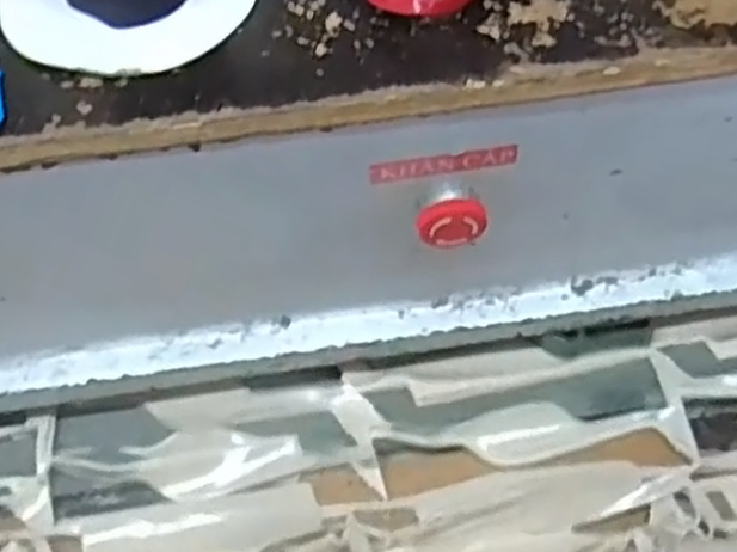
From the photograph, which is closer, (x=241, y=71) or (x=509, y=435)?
(x=241, y=71)

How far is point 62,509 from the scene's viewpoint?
635 mm

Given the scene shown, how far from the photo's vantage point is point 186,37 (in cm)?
46.6

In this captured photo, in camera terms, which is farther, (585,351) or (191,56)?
(585,351)

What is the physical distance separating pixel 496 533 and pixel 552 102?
11.40 inches

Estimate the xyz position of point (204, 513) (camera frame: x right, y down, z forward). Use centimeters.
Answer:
(-10.7, 15.5, 61.4)

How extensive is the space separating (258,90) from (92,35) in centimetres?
10.1

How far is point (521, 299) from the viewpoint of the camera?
2.023 ft

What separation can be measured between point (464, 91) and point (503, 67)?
0.90 inches

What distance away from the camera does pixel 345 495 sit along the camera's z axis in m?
0.63

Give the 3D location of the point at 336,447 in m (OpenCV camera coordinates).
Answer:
(-0.022, 0.115, 0.625)

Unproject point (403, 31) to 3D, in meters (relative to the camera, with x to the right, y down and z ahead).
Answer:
(0.018, -0.124, 0.458)

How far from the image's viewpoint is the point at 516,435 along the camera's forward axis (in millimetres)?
623

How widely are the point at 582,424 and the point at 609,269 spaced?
0.11 metres

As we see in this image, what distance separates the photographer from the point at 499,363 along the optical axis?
2.160 feet

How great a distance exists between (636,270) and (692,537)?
0.17m

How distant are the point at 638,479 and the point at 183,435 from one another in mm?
309

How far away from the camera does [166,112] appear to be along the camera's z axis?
439mm

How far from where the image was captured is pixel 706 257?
61.5 centimetres

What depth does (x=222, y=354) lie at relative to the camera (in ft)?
2.02
